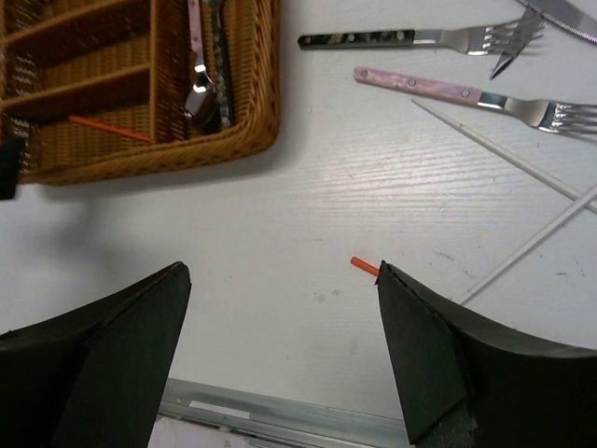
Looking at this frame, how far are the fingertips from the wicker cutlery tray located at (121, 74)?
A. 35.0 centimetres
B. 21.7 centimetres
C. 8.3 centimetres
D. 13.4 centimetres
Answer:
A
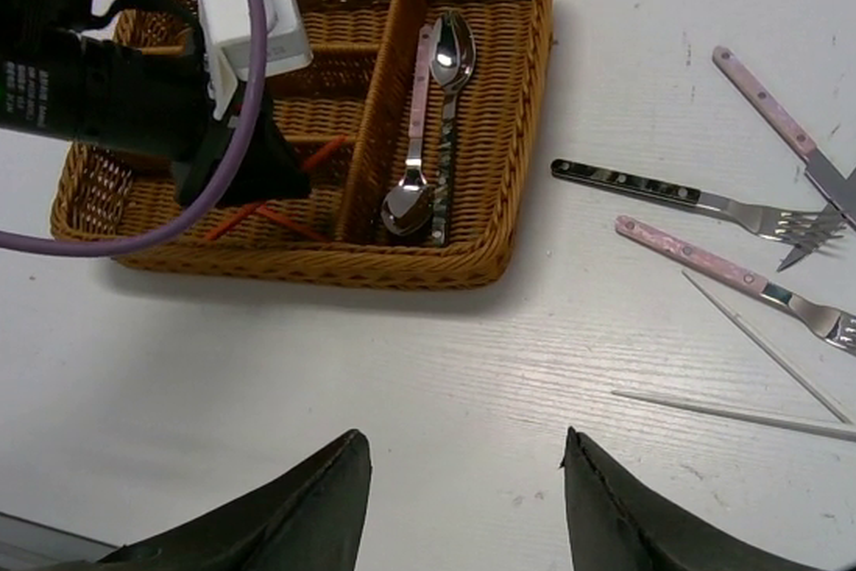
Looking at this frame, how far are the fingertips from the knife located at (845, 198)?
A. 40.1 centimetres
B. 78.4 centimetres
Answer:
A
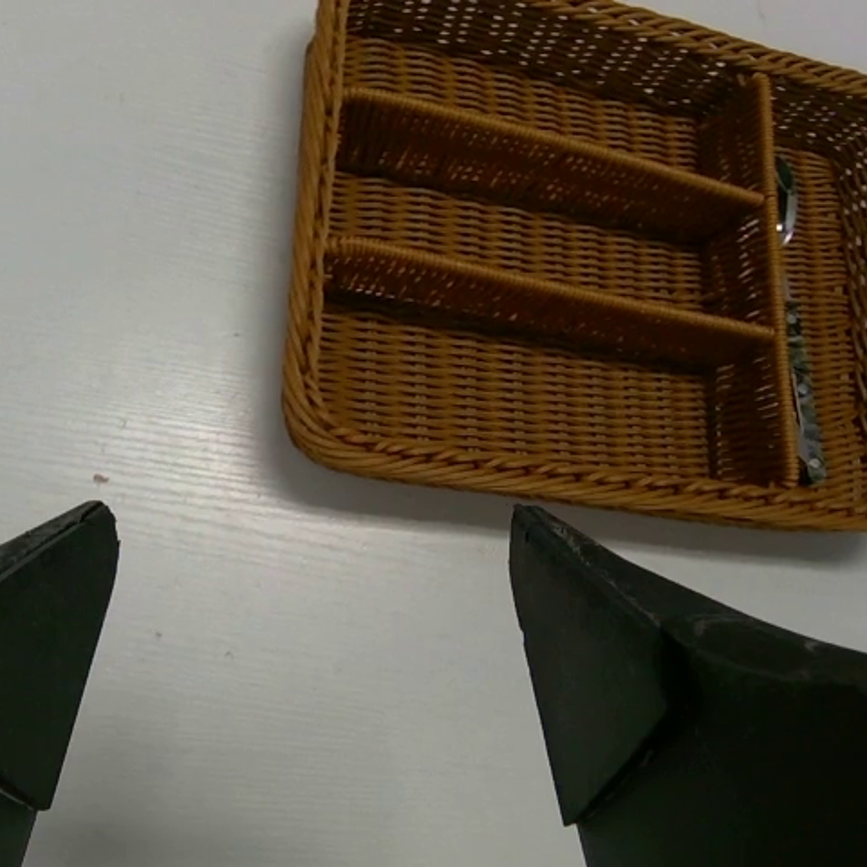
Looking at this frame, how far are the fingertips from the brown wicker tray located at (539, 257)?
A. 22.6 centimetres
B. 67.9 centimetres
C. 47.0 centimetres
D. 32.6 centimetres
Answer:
D
